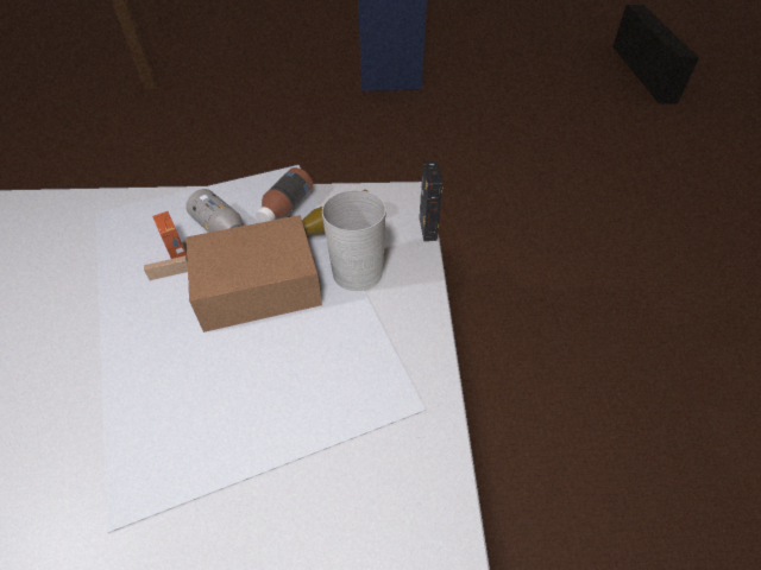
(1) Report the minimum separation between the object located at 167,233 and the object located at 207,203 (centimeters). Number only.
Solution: 3.7
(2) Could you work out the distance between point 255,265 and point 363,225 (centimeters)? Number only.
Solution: 17.6
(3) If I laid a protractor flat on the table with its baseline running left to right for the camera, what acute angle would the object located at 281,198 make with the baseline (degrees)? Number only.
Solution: 65
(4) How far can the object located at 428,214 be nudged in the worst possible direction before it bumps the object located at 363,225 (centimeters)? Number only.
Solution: 8.7
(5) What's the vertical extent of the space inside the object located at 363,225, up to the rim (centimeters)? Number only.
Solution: 12.5
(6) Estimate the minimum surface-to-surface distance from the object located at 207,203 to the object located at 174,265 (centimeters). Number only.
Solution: 5.6
